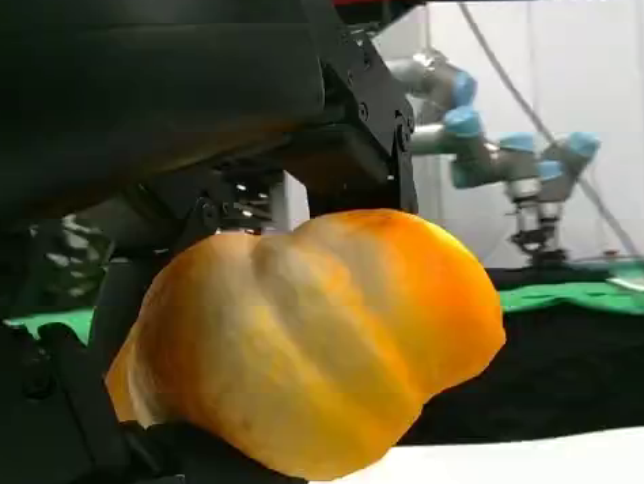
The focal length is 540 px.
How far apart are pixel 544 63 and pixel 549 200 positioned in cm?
94.5

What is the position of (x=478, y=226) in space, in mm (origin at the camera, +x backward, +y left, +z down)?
(-1939, -570, -56)

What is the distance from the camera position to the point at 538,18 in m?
1.973

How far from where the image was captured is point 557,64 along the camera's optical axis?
6.382ft

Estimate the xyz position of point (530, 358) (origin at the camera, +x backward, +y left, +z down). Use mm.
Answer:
(-738, -293, 164)

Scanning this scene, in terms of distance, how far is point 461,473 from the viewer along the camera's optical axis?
1.274 feet

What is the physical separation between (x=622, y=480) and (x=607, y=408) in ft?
1.339

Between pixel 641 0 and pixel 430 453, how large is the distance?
210.3 centimetres

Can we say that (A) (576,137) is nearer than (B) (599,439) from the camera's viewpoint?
No

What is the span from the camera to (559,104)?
1.942 metres

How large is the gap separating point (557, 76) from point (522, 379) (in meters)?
1.556

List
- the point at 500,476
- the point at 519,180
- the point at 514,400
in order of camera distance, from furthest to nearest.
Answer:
the point at 519,180 → the point at 514,400 → the point at 500,476

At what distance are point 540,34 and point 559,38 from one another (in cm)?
6.9

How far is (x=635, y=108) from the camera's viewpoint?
191.7 centimetres

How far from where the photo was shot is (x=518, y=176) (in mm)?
1156

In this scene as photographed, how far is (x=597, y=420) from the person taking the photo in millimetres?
705

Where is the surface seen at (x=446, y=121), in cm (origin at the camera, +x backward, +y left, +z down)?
(-118.3, -27.4, -26.5)

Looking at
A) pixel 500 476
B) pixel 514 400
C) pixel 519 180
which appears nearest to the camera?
pixel 500 476

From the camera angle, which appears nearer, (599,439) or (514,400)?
(599,439)

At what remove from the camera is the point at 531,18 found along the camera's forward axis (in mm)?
1980

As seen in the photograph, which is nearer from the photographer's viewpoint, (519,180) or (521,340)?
(521,340)

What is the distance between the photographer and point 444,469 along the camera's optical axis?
0.401m

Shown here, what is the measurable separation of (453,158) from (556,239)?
1.083ft
